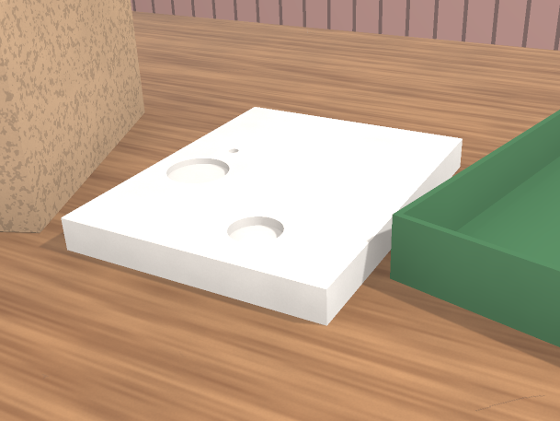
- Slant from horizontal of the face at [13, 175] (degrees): 90
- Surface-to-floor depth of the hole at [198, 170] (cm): 0.3
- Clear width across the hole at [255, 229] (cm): 2.6
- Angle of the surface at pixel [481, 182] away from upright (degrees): 0
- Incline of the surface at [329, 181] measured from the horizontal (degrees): 0
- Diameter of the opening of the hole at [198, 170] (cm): 3.5
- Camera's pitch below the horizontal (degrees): 27
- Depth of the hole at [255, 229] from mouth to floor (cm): 0.5
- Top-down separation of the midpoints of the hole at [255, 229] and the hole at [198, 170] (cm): 7.9
